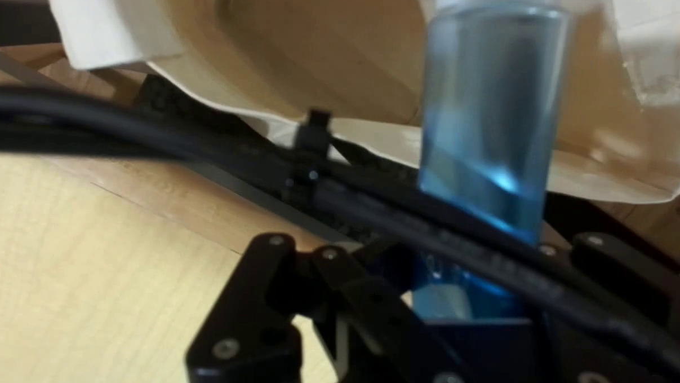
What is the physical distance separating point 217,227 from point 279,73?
9.9 cm

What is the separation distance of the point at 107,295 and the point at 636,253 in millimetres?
285

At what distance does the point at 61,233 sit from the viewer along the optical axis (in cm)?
25.2

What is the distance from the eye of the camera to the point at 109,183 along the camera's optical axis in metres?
0.242

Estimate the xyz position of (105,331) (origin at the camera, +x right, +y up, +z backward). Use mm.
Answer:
(-158, -94, -282)

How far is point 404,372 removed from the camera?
0.073 metres

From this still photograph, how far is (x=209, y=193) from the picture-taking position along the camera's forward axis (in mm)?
246

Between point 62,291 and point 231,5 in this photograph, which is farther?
point 62,291

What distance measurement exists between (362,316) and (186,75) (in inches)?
5.25

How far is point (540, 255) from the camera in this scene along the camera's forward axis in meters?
0.099

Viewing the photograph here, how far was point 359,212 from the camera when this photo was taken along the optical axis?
0.310 ft

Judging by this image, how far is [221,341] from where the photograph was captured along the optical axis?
8.8 centimetres

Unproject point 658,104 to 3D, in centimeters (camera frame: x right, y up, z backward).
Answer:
(16.9, 4.6, -21.5)

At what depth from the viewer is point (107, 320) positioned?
10.94 inches

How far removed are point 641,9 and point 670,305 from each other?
0.172 meters

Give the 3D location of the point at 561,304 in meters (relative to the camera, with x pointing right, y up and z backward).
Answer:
(0.050, -0.025, -0.091)

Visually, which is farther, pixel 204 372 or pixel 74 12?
pixel 74 12

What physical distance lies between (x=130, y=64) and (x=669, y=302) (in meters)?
0.192

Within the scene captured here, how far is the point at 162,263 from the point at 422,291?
7.37 inches

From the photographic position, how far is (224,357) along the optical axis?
0.275 ft

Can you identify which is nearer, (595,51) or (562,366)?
(562,366)

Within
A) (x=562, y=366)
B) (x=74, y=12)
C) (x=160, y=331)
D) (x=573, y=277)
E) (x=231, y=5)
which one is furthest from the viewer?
(x=160, y=331)

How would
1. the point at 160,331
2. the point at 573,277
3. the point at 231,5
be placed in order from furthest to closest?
the point at 160,331
the point at 231,5
the point at 573,277
